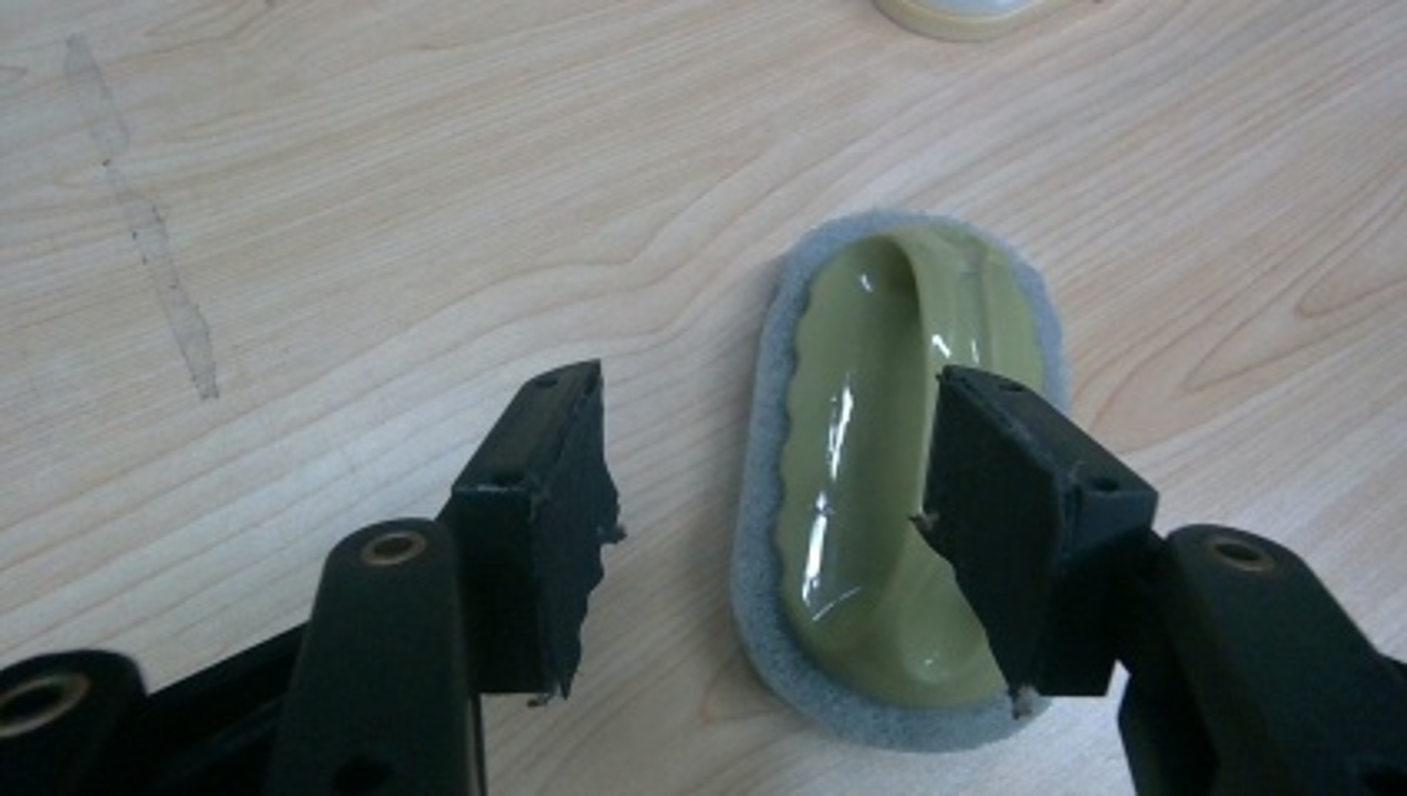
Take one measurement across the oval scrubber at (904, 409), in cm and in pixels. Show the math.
Physical size ≈ 12.0 cm
Endpoints: (857, 742), (932, 220)
Apparent size = √((932 − 857)² + (742 − 220)²) = 527 px
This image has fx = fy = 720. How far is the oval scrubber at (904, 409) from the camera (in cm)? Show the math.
Distance from the camera = focal length × physical size ÷ apparent size = 720 × 12.0 ÷ 527 = 16.4 cm
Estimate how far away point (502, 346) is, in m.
0.208
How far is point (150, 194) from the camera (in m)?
0.223
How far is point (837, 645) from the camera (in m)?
0.150
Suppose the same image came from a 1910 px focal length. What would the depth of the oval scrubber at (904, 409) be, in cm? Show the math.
Distance from the camera = focal length × physical size ÷ apparent size = 1910 × 12.0 ÷ 527 = 43.5 cm
